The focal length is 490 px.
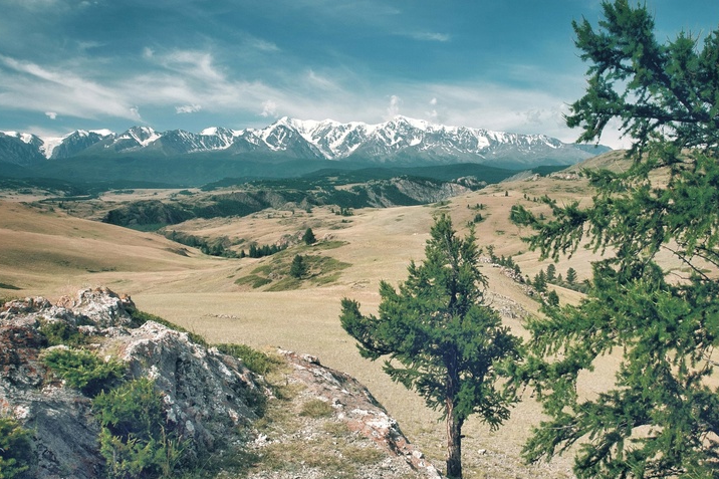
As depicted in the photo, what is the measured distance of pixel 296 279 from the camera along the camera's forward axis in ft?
252

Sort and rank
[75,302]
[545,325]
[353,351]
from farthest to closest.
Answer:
[353,351], [75,302], [545,325]

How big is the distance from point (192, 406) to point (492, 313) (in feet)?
33.0

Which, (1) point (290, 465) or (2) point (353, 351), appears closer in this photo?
(1) point (290, 465)

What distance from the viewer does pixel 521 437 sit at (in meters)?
24.2

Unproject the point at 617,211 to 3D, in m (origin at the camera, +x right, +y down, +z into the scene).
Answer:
(5.37, -0.57, 9.73)

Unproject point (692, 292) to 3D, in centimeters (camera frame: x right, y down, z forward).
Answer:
(702, 113, 977)

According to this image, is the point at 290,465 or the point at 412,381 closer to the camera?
the point at 290,465

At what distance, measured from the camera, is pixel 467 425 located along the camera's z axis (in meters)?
25.9

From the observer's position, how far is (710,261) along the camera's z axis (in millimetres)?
10755

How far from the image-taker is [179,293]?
212 ft

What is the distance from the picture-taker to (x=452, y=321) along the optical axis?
16.7 m

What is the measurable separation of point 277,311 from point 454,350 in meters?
30.9

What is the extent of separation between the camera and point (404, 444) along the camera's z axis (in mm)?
13694

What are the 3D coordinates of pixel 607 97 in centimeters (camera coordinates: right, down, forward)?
(548, -309, 1032)

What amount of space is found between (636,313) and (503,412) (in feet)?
27.9

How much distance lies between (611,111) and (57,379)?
13626mm

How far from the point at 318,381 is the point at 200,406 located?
5718mm

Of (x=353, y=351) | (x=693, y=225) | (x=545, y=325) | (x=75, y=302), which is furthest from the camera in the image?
(x=353, y=351)

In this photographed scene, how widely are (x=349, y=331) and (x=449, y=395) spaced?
4302 mm

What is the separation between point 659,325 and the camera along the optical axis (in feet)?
29.2

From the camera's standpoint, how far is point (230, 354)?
701 inches
